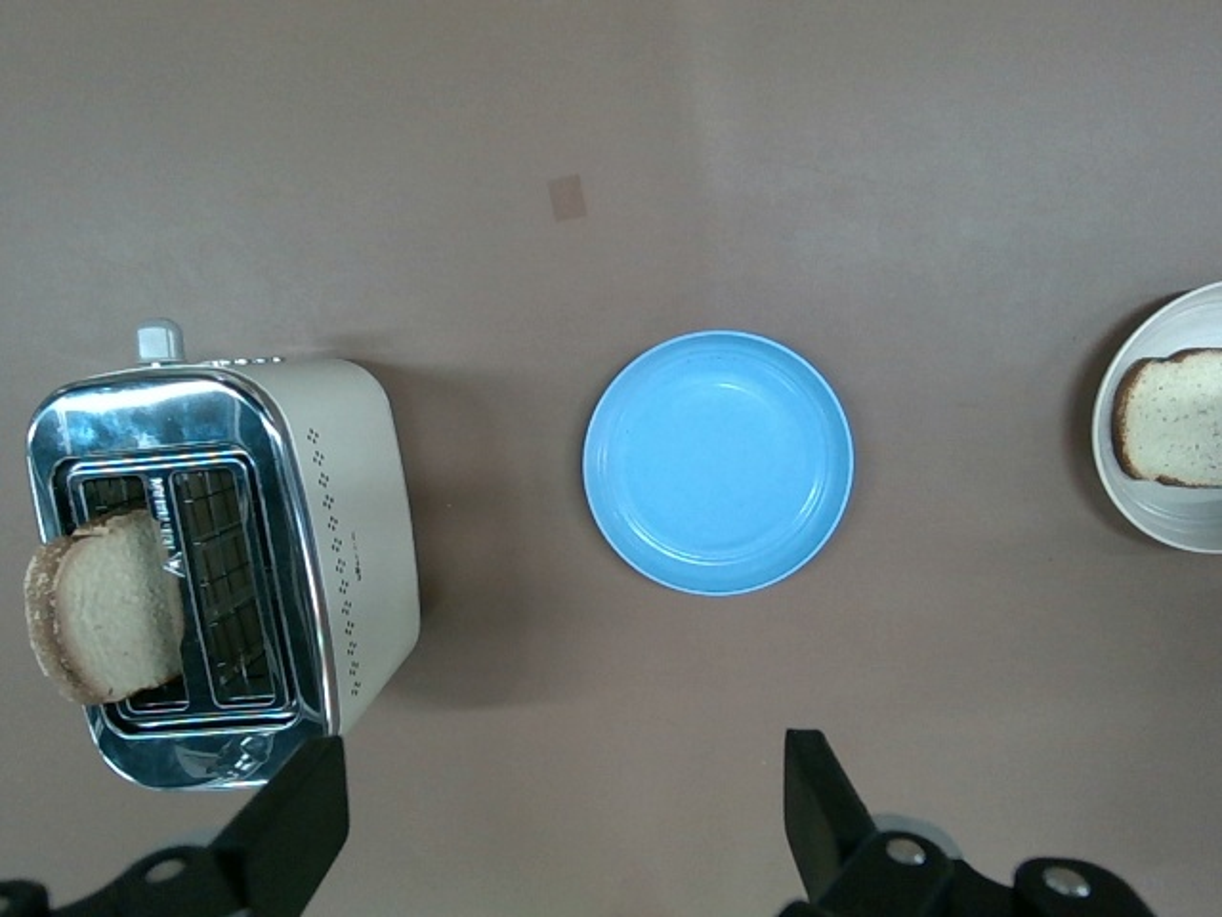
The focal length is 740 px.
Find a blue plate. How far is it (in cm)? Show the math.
Location: (718, 440)
Opposite edges: (585, 463), (852, 463)
Apparent size = 852 - 585 = 267 px
Real size ≈ 19.7 cm
Depth = focal length × real size / apparent size = 740 × 19.7 / 267 = 54.6 cm
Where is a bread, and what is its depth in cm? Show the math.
Location: (104, 606)
Opposite edges: (76, 532), (132, 693)
Apparent size = √((132 - 76)² + (693 - 532)²) = 170 px
Real size ≈ 9.4 cm
Depth = focal length × real size / apparent size = 740 × 9.4 / 170 = 40.9 cm
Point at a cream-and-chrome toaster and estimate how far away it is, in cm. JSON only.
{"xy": [264, 467], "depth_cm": 39.8}
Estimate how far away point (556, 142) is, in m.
0.534
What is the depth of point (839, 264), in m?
0.540
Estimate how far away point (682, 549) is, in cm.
57.2
